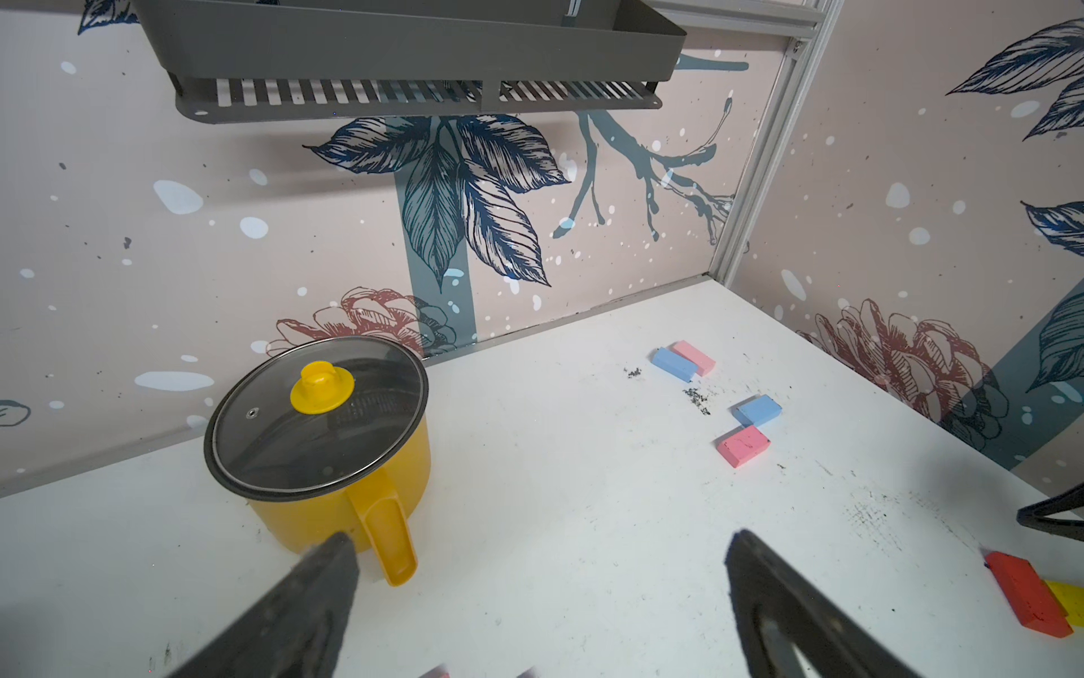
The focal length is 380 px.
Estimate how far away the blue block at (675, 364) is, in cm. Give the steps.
True size ≈ 6.2 cm
Opposite edges: (655, 353), (693, 374)
Apparent size = √((693 − 655)² + (374 − 353)²) = 43 px
Depth = focal length × true size ÷ apparent size = 380 × 6.2 ÷ 43 = 54.8 cm
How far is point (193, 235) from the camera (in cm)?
38.1
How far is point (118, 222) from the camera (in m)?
0.35
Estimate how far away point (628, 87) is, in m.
0.38
